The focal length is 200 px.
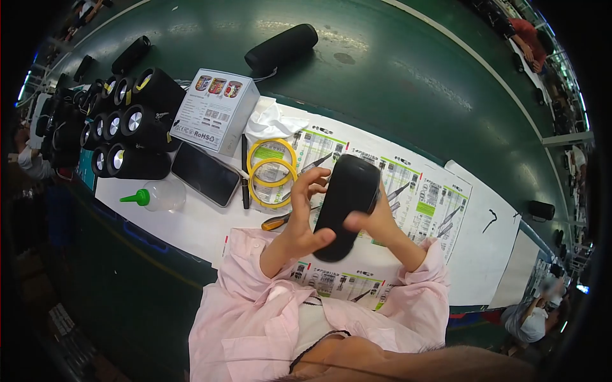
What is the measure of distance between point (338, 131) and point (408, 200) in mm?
207

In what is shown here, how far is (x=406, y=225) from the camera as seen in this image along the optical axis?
0.378m

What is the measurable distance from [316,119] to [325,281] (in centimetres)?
33.1

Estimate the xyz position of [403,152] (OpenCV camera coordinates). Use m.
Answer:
(0.211, -0.090, 0.364)

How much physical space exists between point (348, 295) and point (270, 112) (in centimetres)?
41.9

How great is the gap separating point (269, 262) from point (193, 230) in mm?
201

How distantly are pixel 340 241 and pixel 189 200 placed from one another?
1.040 ft

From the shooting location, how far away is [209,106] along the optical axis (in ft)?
0.930

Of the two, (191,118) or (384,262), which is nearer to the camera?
(191,118)

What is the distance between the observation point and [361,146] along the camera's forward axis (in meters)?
0.366

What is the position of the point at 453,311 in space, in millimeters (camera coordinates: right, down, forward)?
(476, 366, 390)

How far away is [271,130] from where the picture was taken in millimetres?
347

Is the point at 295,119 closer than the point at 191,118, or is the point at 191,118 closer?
the point at 191,118

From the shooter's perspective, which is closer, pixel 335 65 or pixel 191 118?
pixel 191 118

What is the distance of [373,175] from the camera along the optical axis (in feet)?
0.791

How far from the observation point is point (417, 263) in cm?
30.1

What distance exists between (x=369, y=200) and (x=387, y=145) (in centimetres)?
18.2

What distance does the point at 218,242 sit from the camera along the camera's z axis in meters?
0.374

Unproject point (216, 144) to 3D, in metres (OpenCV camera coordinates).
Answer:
(-0.142, -0.084, 0.292)

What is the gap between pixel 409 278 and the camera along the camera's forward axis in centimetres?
32.4

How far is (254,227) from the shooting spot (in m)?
0.370
